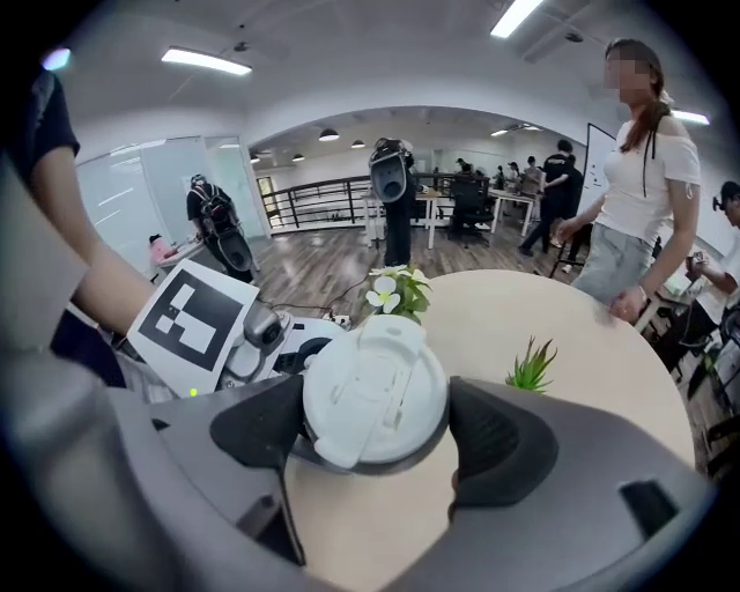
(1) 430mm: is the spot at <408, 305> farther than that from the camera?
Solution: Nope.
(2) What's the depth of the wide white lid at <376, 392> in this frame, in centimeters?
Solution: 7.2
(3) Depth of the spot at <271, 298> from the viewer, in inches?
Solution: 66.9
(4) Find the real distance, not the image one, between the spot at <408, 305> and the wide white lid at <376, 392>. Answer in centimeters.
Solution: 18.6
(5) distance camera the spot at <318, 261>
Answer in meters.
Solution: 2.223
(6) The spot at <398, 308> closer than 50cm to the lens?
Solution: Yep.
